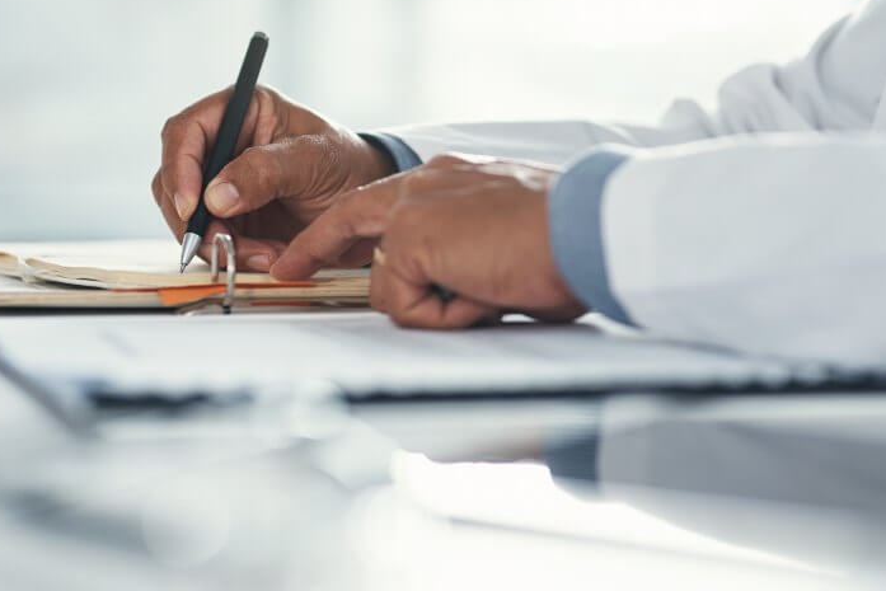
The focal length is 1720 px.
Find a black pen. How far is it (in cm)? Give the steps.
Pixel: (225, 141)
Opposite edges: (179, 270), (262, 34)
Size in the image = √((262 − 179)² + (270 − 34)²) = 250 px
Real size ≈ 15.2 cm
Depth = focal length × real size ÷ size in the image = 1720 × 15.2 ÷ 250 = 104.6 cm
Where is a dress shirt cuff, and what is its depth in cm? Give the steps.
Pixel: (585, 229)
Opposite edges: (582, 154), (590, 308)
Size in the image = √((590 − 582)² + (308 − 154)²) = 154 px
Real size ≈ 6.6 cm
Depth = focal length × real size ÷ size in the image = 1720 × 6.6 ÷ 154 = 73.7 cm
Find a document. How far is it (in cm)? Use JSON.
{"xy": [392, 357], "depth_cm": 66.0}
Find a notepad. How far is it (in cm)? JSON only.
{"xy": [117, 277], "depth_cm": 86.1}
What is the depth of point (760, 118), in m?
1.360
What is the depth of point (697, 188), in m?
0.689
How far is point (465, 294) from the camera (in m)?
0.761
